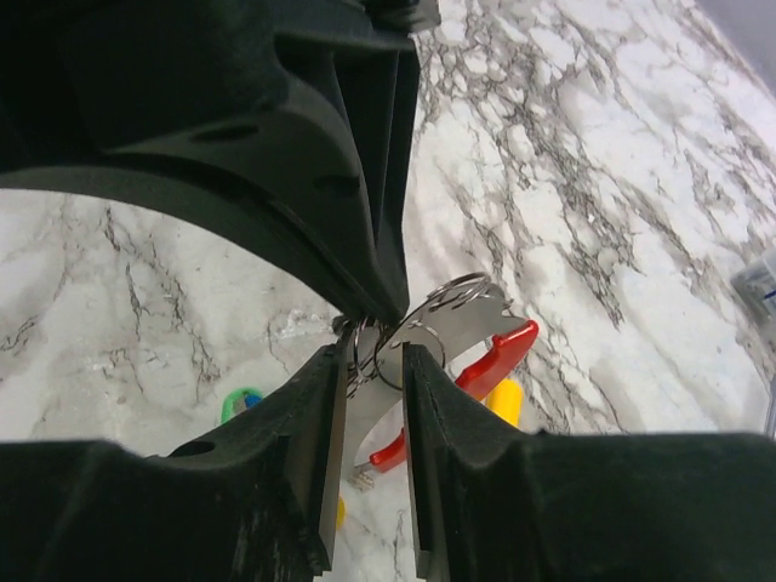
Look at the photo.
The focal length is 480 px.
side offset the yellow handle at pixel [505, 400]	7.0 centimetres right
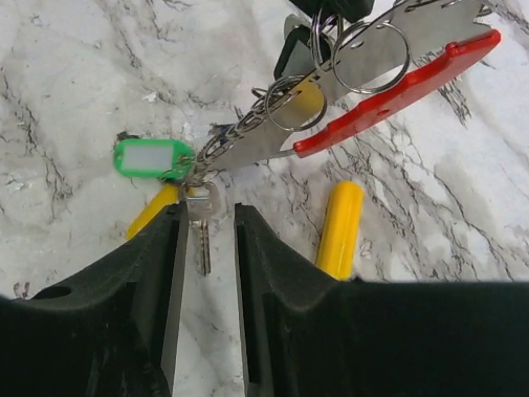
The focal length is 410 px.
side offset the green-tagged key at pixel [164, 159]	2.8 centimetres left
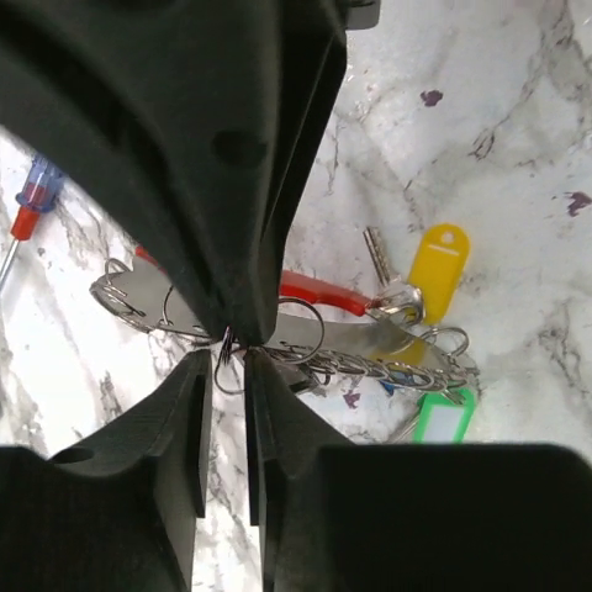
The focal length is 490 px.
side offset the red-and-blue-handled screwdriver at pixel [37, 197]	13.9 centimetres left
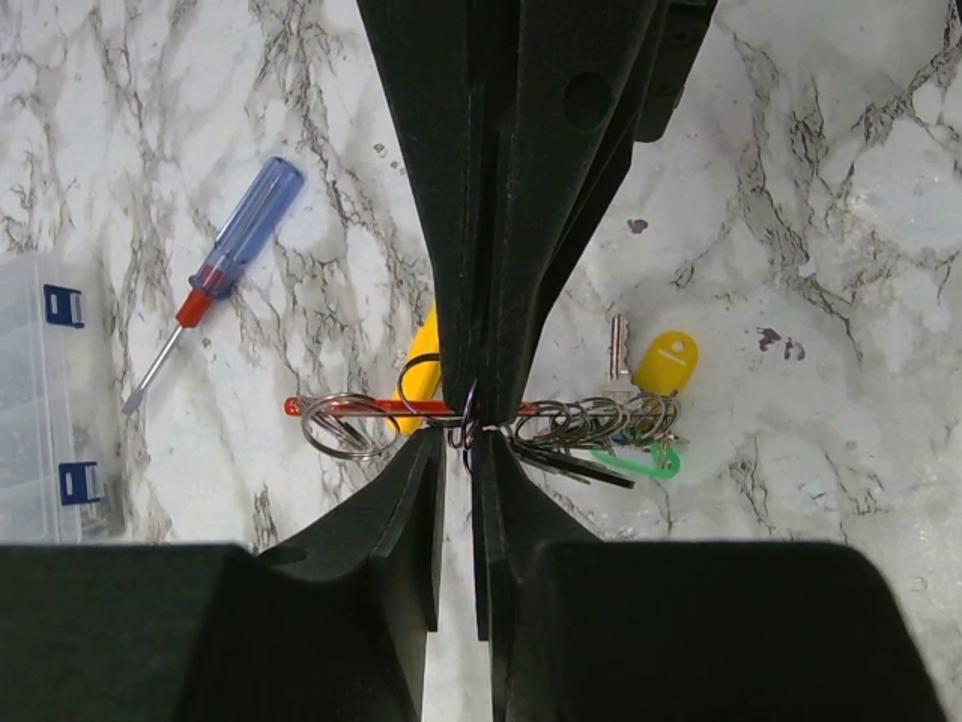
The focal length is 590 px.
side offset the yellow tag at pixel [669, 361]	9.1 centimetres right
